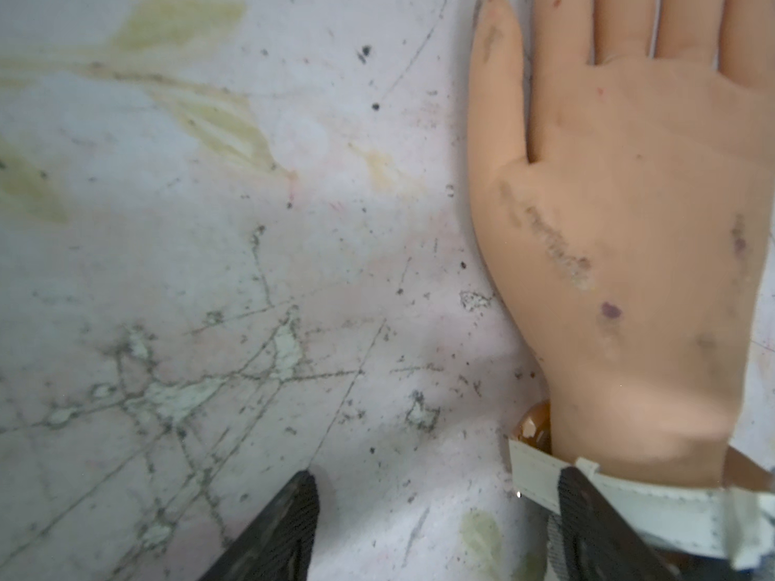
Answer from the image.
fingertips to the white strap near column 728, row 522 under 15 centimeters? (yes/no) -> yes
